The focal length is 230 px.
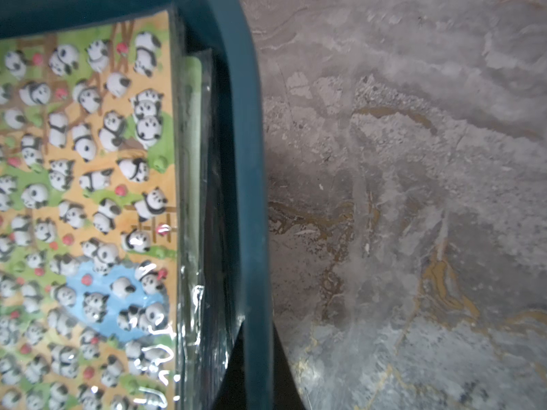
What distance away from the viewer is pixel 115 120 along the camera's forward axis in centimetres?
7.7

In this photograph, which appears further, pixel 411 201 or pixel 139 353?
pixel 411 201

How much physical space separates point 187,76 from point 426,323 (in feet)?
0.49

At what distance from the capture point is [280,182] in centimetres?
13.3

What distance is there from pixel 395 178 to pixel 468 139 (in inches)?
1.44

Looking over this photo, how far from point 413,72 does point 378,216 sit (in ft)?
0.23

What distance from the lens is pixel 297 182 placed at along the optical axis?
0.432 feet

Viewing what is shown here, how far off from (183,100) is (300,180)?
74mm

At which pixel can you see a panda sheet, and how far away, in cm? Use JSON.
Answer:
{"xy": [68, 178], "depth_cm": 8.3}

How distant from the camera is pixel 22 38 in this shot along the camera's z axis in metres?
0.08

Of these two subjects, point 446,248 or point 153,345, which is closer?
point 153,345

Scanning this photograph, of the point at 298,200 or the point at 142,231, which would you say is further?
the point at 298,200

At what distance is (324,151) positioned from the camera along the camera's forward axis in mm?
129

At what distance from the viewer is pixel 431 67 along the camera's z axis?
120 millimetres

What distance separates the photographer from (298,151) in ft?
0.43

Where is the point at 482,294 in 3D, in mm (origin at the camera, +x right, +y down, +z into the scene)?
(98, 39, 115)

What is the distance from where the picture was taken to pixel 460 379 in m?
0.12

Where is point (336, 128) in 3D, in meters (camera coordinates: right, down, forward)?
(0.034, -0.039, 0.128)
